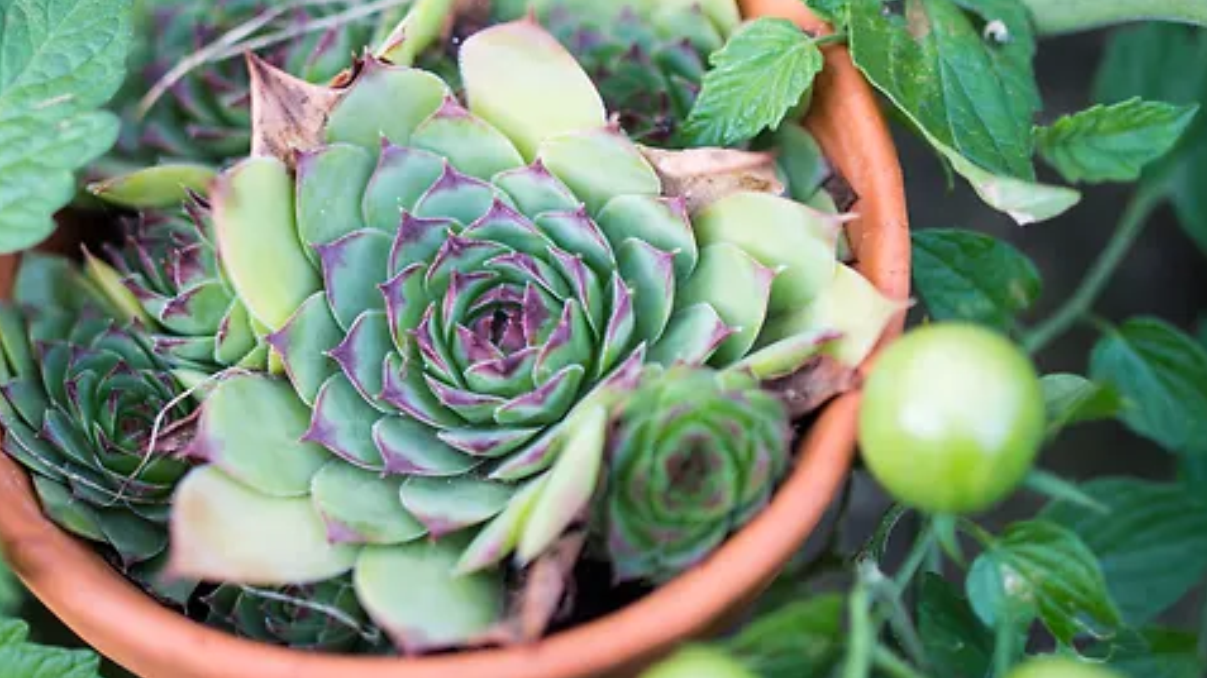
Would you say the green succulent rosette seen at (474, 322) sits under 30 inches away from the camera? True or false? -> True.
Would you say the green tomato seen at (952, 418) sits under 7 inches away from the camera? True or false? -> False.
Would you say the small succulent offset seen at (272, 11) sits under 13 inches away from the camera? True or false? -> False.
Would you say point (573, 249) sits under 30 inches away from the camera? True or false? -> True.
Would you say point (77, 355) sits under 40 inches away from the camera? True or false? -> True.
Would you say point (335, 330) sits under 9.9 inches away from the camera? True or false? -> False.
